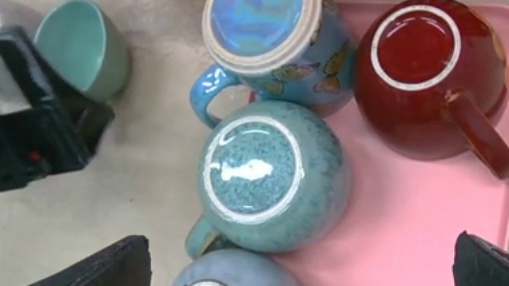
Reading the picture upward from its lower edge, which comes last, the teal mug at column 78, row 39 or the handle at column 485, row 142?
the teal mug
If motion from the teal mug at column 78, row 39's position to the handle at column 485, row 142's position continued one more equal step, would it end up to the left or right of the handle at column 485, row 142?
right
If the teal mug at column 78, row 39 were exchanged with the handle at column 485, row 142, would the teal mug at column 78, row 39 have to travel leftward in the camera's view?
no
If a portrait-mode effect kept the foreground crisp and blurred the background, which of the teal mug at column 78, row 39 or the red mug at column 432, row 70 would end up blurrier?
the teal mug
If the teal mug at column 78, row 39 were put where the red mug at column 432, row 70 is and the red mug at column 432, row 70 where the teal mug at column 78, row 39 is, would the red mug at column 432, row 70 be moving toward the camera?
no
